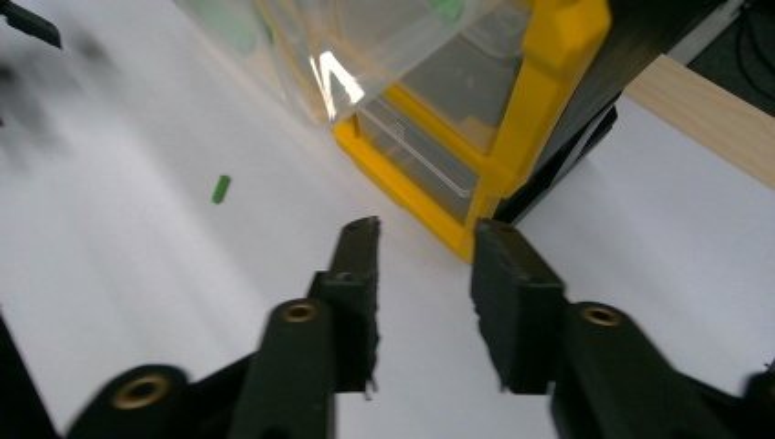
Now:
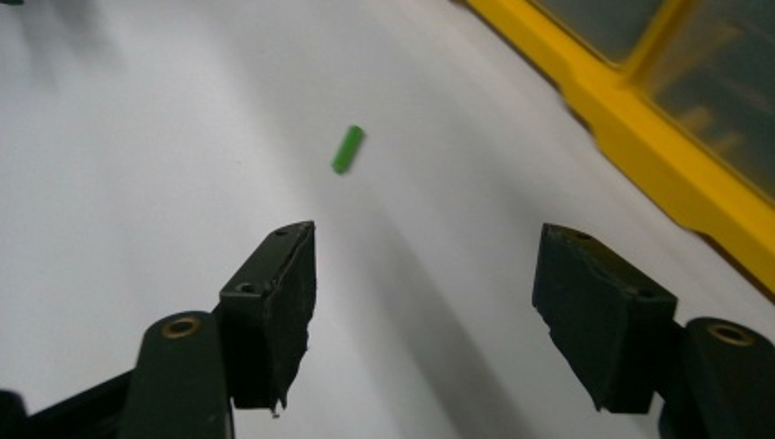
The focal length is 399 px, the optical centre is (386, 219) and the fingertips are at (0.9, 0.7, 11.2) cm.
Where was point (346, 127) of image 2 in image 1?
[219, 176]
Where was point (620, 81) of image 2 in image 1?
[355, 134]
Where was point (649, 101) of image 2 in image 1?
[370, 144]
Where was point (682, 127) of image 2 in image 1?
[384, 157]
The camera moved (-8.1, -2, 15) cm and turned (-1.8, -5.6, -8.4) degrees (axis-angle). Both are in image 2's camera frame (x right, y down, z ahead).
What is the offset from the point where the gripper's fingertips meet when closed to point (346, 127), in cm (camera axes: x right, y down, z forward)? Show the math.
Same point in image 1: (219, 176)
Lens distortion: small
Corrected for the turn = (219, 176) rotated by (1.8, 5.6, 8.4) degrees = (271, 145)
Parallax in x = 271 - 346 = -75 px
Pixels from centre = 271 - 386 = -115 px
Depth = (focal length × move right - pixels from centre × move ahead) / parallax = (399 × (-8.1) - (-115) × 15) / (-75) = (-3231.9 - (-1725)) / (-75) = -1506.9 / (-75) = 20.1 cm
Right of the camera = (x - centre x) × depth / focal length = (346 - 386) × 20.1 / 399 = -2.0 cm
Down from the camera = (y - centre y) × depth / focal length = (127 - 219) × 20.1 / 399 = -4.6 cm
Offset = (right, down, depth) - fingertips = (-2.0, -4.6, 20.1) - (0.9, 0.7, 11.2) = (-2.9, -5.3, 8.9) cm
Would the fingertips close on that exact spot? no
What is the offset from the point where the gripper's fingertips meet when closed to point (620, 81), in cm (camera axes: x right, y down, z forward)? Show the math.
Same point in image 1: (355, 134)
Lens distortion: small
Corrected for the turn = (355, 134) rotated by (1.8, 5.6, 8.4) degrees = (408, 120)
Parallax in x = 408 - 620 = -212 px
Pixels from centre = 408 - 386 = 22 px
Depth = (focal length × move right - pixels from centre × move ahead) / parallax = (399 × (-8.1) - 22 × 15) / (-212) = (-3231.9 - 330) / (-212) = -3561.9 / (-212) = 16.8 cm
Right of the camera ≈ 10.0 cm
Down from the camera ≈ -5.9 cm
Offset = (right, down, depth) - fingertips = (10.0, -5.9, 16.8) - (0.9, 0.7, 11.2) = (9.1, -6.6, 5.6) cm
Would the fingertips close on that exact spot? no
